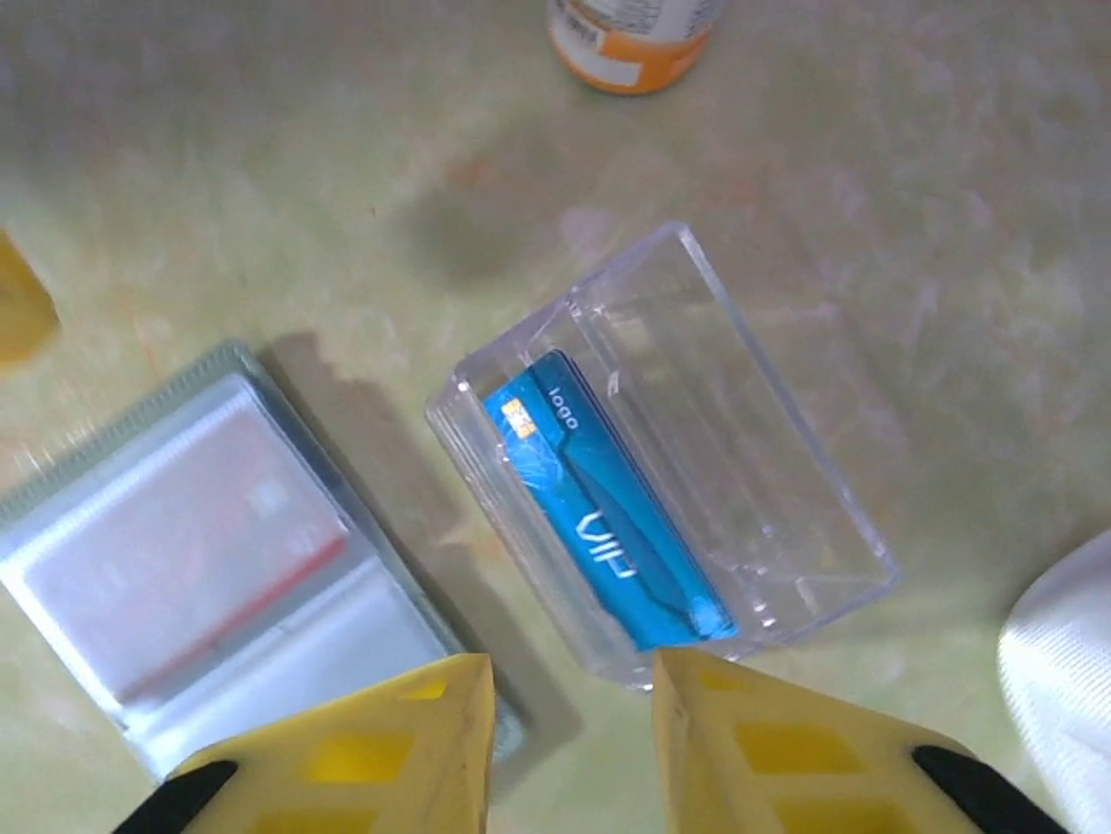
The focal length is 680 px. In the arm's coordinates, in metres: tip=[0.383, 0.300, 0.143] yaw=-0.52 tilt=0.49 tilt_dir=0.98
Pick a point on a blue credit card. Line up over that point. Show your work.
Blue credit card: at (577, 468)
Going straight down, the gripper lands at: (555, 554)
Offset right in the image: about 0.006 m
Offset up in the image: about 0.029 m
Image right, in the arm's axes = (cos(yaw), sin(yaw)) = (cos(-0.52), sin(-0.52)) = (0.868, -0.497)
Image up, in the arm's axes = (-sin(yaw), cos(yaw)) = (0.497, 0.868)
Move = offset right * image right + offset up * image up = 0.006 * (0.868, -0.497) + 0.029 * (0.497, 0.868) = (0.020, 0.022) m
Target = tip + move = (0.383, 0.300) + (0.020, 0.022) = (0.403, 0.322) m
Distance to move = sqrt(0.020^2 + 0.022^2) = 0.030 m
Lined up already (within 0.02 m)? 0.030 >= 0.02, so no
